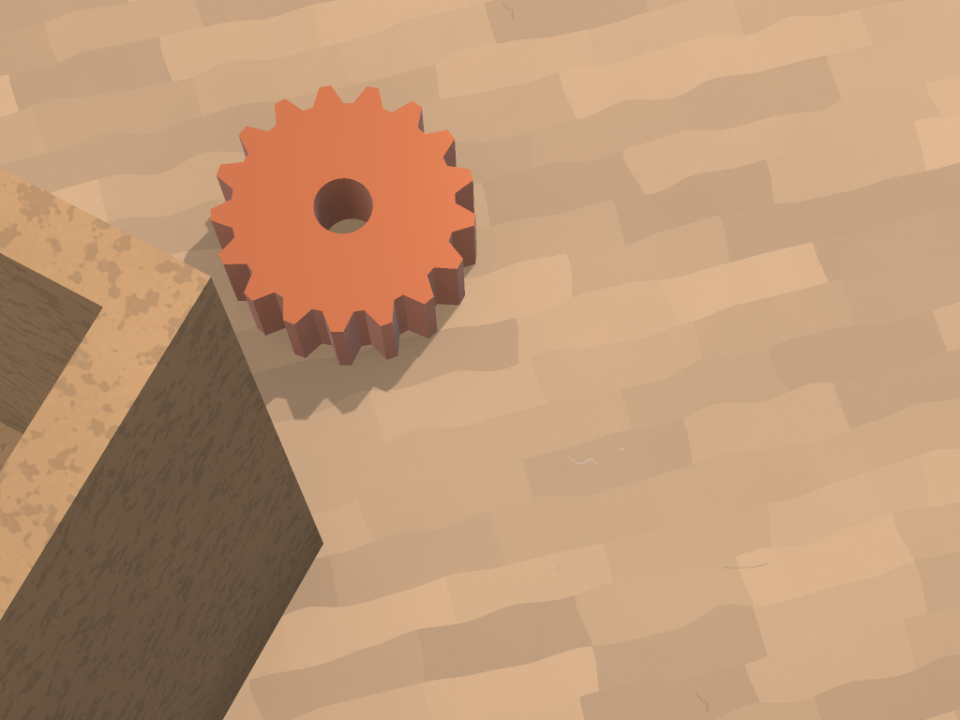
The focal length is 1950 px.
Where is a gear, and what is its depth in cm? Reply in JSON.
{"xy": [328, 188], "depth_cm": 42.2}
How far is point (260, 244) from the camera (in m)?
0.415
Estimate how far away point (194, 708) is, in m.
0.377
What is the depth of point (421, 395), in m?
0.429
